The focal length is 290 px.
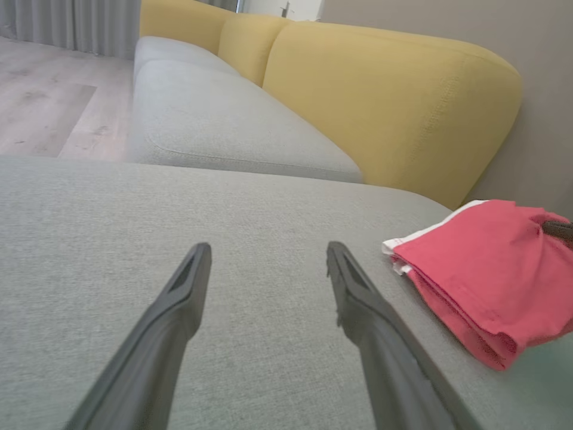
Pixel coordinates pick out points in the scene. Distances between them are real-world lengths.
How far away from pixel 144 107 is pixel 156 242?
639 mm

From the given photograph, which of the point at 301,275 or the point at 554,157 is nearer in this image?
the point at 301,275

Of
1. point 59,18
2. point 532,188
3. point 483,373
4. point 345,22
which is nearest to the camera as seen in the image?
point 483,373

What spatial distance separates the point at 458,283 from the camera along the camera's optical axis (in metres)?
0.264

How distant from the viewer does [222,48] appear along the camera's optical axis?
231.4 centimetres

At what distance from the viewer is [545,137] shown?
2.431 feet

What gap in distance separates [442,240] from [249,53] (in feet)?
5.838

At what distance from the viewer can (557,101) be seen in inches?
28.39

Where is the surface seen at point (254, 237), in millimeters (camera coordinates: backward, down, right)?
(-290, 23, -32)

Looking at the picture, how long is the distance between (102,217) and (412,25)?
1.290 metres

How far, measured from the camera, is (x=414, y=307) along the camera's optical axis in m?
0.281

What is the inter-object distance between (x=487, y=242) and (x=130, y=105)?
1.973 metres

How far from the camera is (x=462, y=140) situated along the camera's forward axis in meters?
0.735

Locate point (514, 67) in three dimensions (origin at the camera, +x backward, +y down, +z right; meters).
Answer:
(-0.806, -0.393, 0.607)

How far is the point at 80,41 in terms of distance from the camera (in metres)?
2.774

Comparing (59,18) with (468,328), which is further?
(59,18)

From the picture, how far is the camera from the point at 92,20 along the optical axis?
8.974 ft
